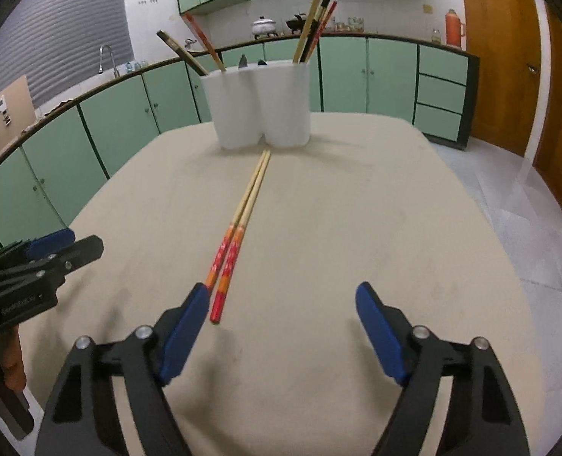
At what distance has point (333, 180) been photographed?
24.1 centimetres

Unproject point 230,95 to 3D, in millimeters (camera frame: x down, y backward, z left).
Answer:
(-178, -270, 68)

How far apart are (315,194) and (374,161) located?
0.103 meters

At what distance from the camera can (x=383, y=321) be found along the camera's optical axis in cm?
8.1

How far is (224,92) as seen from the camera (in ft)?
0.877

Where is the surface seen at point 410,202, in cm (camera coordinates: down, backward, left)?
(-2.5, -20.2, -12.7)

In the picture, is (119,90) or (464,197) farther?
(119,90)

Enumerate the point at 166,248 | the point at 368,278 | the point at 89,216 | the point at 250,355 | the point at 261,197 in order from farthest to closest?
the point at 89,216 → the point at 261,197 → the point at 166,248 → the point at 368,278 → the point at 250,355

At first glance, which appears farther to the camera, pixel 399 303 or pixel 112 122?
pixel 112 122

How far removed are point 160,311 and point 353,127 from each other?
0.375 metres

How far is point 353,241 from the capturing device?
0.578 feet

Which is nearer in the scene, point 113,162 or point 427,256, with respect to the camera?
point 427,256

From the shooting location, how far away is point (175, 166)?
31.9 cm

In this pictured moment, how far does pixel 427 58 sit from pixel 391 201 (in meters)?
1.607

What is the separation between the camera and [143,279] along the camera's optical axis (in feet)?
0.558

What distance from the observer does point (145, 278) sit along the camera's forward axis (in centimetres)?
17.1

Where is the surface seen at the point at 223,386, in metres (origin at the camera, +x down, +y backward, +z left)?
(0.091, -0.108, 0.033)

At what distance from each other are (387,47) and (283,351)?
5.774 feet

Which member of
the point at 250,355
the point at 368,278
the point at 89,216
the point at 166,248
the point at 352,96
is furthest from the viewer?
the point at 352,96

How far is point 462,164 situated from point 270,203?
1.599 m

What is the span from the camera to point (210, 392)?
10.5cm

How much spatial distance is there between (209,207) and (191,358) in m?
0.151

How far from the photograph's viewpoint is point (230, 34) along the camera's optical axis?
1.881 m
